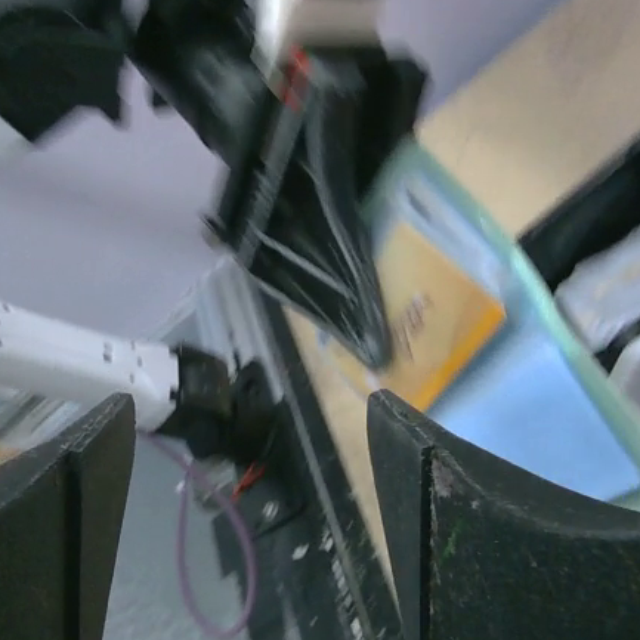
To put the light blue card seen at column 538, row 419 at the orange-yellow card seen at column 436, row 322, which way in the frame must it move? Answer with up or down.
up
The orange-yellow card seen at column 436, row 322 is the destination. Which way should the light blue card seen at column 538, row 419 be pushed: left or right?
left
